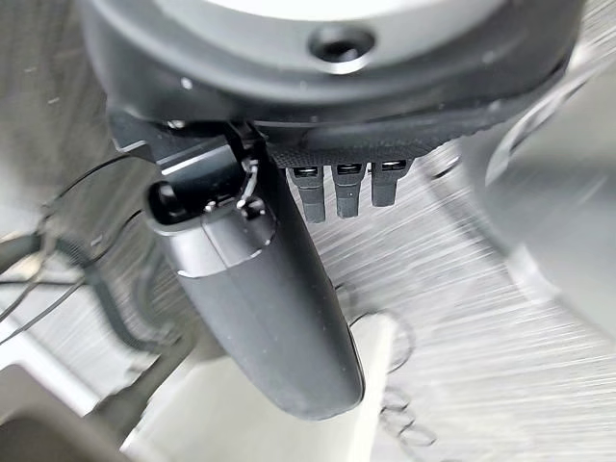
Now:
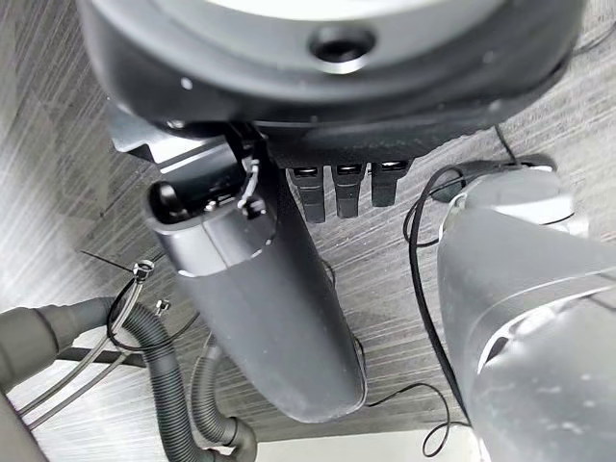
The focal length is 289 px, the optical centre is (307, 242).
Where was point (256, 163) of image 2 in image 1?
on the gripper
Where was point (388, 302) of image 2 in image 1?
hidden
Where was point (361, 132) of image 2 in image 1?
on the gripper
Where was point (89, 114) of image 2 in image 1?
[19, 89]
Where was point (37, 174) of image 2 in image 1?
out of view
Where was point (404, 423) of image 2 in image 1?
hidden
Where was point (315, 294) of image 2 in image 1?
on the gripper
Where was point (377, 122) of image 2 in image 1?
on the gripper
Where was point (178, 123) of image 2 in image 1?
on the gripper
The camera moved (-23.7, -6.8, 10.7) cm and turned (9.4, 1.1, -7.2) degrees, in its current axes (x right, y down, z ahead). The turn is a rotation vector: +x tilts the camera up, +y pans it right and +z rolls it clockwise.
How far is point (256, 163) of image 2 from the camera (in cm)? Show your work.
Same point in image 1: it moves with the camera, so can't triangulate
Depth by eye ≈ 6.9 cm
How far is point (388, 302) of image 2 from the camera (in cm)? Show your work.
Same point in image 1: hidden, so can't triangulate
Depth by eye ≈ 73.3 cm
